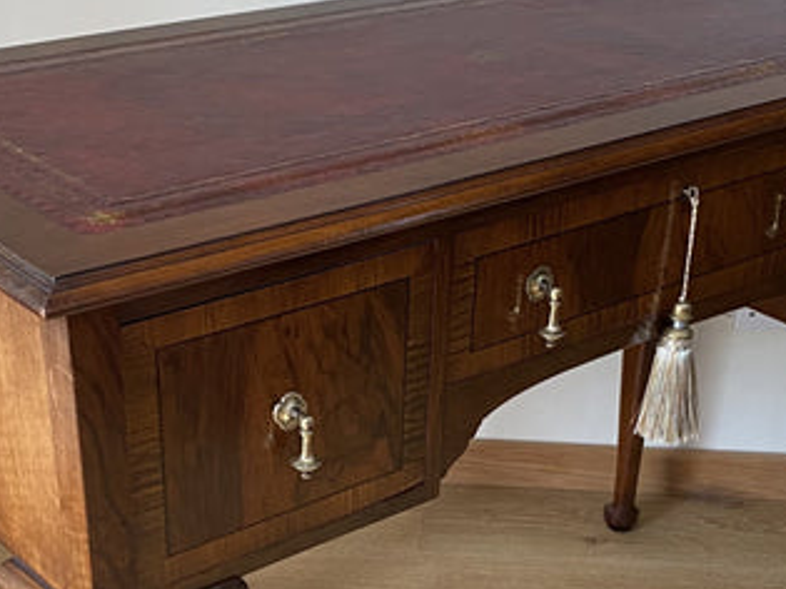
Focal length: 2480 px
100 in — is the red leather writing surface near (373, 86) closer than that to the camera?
yes

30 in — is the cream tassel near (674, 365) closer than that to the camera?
no

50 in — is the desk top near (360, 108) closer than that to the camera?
no

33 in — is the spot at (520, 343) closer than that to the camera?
no

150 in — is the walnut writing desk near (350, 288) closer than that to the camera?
yes

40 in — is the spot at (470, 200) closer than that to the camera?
no

